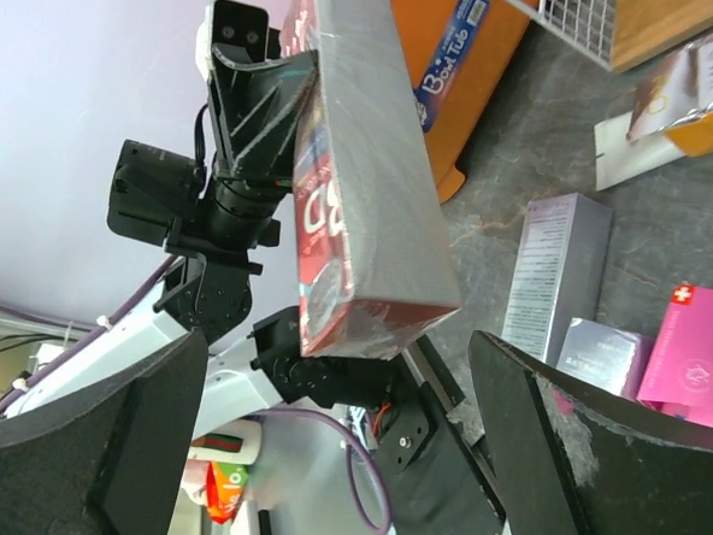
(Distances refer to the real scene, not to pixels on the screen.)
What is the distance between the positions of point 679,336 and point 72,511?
259 millimetres

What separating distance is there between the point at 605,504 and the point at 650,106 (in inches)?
10.67

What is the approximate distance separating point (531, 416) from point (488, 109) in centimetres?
44.3

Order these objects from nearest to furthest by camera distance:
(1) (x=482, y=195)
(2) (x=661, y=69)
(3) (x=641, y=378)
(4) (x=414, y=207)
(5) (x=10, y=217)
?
(4) (x=414, y=207)
(3) (x=641, y=378)
(2) (x=661, y=69)
(1) (x=482, y=195)
(5) (x=10, y=217)

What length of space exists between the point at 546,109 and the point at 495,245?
0.12 meters

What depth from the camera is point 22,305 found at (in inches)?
27.36

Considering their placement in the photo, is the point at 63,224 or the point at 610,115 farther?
the point at 63,224

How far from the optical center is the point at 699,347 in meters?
0.22

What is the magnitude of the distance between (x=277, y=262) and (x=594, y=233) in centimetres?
54.0

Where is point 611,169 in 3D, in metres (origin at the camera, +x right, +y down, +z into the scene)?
(0.175, -0.067, 0.326)

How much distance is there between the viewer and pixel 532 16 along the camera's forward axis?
1.025 ft

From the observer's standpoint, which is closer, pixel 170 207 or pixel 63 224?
pixel 170 207

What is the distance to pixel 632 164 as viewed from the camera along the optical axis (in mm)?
308

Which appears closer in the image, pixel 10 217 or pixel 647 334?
pixel 647 334

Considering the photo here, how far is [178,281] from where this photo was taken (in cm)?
40.3

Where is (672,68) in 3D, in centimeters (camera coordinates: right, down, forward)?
(17.7, -11.2, 26.8)

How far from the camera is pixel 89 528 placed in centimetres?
7.7

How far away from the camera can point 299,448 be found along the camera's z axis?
26.99 inches

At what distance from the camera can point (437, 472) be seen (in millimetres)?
406

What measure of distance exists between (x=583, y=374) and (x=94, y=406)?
256 millimetres

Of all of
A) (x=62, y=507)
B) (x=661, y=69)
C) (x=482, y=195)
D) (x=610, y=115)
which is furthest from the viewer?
(x=482, y=195)

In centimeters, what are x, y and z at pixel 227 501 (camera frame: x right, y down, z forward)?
(-23.3, 42.2, 82.9)

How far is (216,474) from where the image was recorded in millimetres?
824
